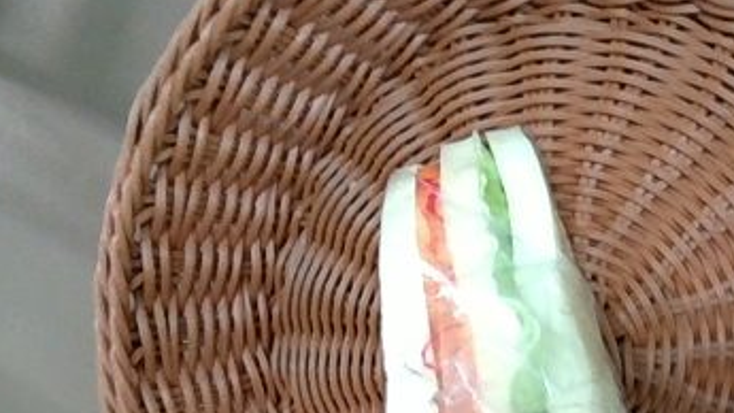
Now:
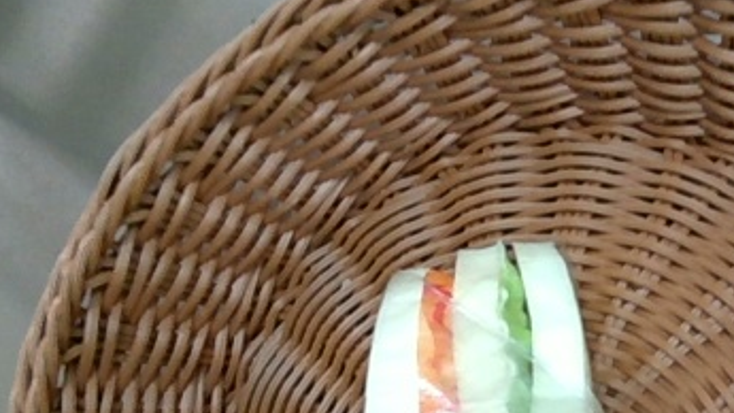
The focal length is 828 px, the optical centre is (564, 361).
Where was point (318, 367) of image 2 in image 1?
[342, 261]
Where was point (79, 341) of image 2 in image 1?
[140, 270]
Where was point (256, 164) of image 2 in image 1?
[255, 92]
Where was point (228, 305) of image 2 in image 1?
[256, 221]
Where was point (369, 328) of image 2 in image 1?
[378, 223]
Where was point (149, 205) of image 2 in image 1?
[173, 143]
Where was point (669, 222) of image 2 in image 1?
[622, 86]
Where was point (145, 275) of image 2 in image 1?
[182, 206]
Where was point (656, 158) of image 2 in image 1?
[604, 29]
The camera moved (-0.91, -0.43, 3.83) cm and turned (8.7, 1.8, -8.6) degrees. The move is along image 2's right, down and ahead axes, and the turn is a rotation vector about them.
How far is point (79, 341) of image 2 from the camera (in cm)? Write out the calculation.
In image 1: (140, 270)
Lens distortion: small
Corrected for the turn = (140, 270) rotated by (-8.7, -1.8, 8.6) degrees = (121, 331)
Parallax in x = 121 - 79 = 42 px
Pixels from centre = 121 - 564 = -443 px
Depth = (focal length * move right - pixels from centre * move ahead) / parallax = (828 * (-0.91) - (-443) * 3.83) / 42 = (-753.48 - (-1696.69)) / 42 = 943.21 / 42 = 22.5 cm
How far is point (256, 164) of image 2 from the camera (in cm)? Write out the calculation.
In image 1: (255, 92)
Lens distortion: small
Corrected for the turn = (255, 92) rotated by (-8.7, -1.8, 8.6) degrees = (272, 180)
Parallax in x = 272 - 256 = 16 px
Pixels from centre = 272 - 564 = -292 px
Depth = (focal length * move right - pixels from centre * move ahead) / parallax = (828 * (-0.91) - (-292) * 3.83) / 16 = (-753.48 - (-1118.36)) / 16 = 364.88 / 16 = 22.8 cm
